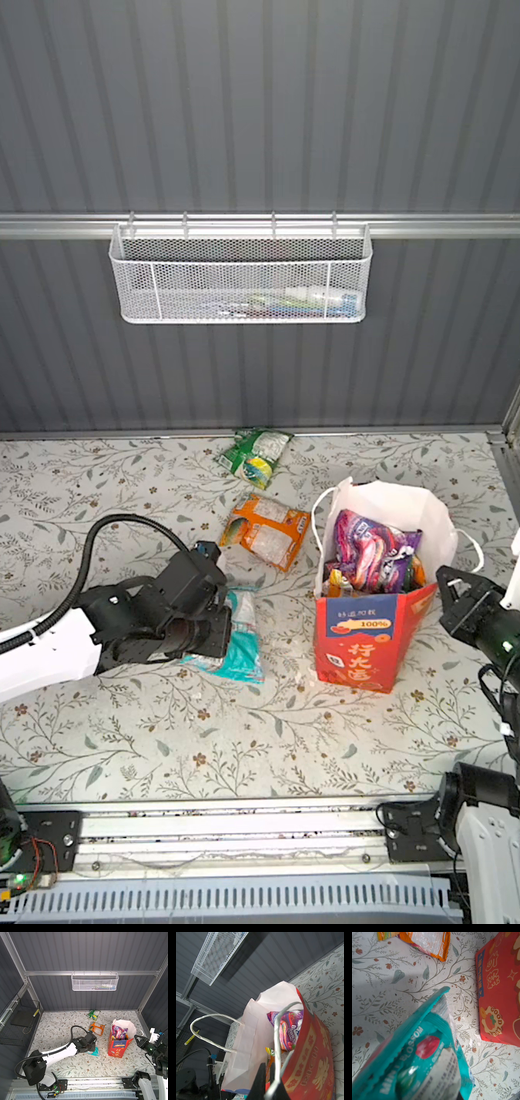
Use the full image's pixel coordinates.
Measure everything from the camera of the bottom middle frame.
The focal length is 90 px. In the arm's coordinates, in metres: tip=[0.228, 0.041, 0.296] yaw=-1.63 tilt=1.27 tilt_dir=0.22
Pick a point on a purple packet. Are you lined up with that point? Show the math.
Purple packet: pixel (286, 1030)
Spot straight below the gripper: (269, 1068)
Offset right in the image ≈ -0.033 m (measured parallel to the ground, though from here the point appears right of the landing spot)
Offset up in the image ≈ 0.100 m
Image right, in the arm's axes = (cos(yaw), sin(yaw)) = (cos(-1.63), sin(-1.63)) = (-0.059, -0.998)
Image up, in the arm's axes = (-sin(yaw), cos(yaw)) = (0.998, -0.059)
Move = offset right * image right + offset up * image up = -0.033 * (-0.059, -0.998) + 0.100 * (0.998, -0.059) = (0.102, 0.027) m
New position = tip + move = (0.228, 0.041) + (0.102, 0.027) = (0.330, 0.068) m
Length of the move = sqrt(0.102^2 + 0.027^2) = 0.106 m
Lined up (within 0.02 m)? 0.106 >= 0.02, so no
